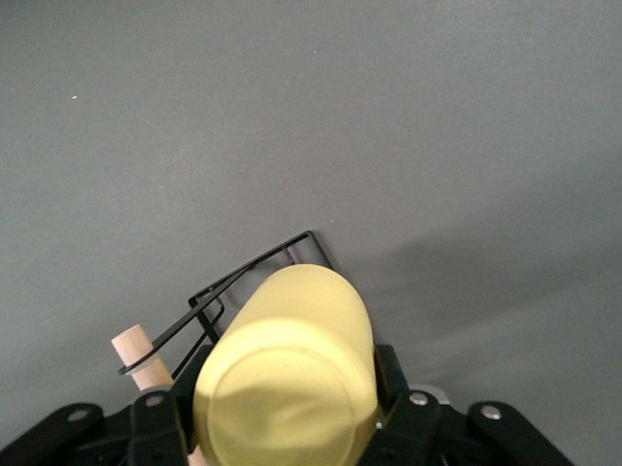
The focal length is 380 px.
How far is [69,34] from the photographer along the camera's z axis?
33.2 centimetres

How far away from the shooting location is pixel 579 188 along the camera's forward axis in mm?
299

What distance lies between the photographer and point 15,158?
0.357 metres

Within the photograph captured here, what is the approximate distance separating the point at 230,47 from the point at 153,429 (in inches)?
11.94

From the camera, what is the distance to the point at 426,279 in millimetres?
325

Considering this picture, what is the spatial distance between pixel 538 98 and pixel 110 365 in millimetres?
459

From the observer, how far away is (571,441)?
32.9 cm

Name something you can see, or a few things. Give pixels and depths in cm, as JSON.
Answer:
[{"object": "yellow cup", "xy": [293, 369], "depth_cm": 11.3}]

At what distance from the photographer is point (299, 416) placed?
0.112m

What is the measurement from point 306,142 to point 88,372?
0.319 metres

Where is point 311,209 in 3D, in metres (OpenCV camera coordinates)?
(-0.002, -0.022, 0.328)

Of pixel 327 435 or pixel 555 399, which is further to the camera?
pixel 555 399

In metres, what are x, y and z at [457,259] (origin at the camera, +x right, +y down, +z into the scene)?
(0.122, 0.021, 0.319)

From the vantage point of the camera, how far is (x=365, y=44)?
0.994 feet

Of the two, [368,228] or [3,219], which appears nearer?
[368,228]

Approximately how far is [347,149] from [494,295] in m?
0.176

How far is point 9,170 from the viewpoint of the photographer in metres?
0.360

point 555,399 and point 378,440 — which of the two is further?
point 555,399
